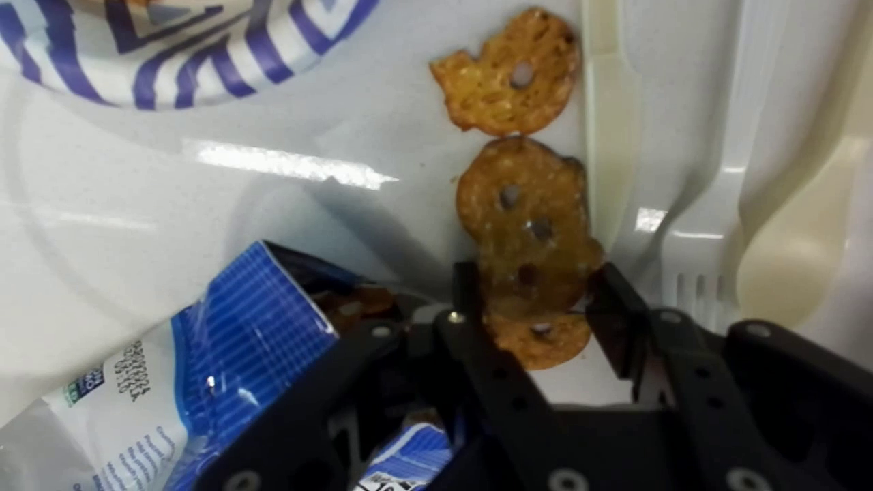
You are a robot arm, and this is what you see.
Query: How much is the width of the cookie @ (495, 104)? Answer in cm. Tell me briefly.
Result: To grasp the cookie @ (495, 104), the gripper must open about 3.0 centimetres.
Query: wondering how long the cookie @ (495, 104) is
Answer in cm. Tell me briefly.
Result: The longest side of the cookie @ (495, 104) is approximately 4.2 centimetres.
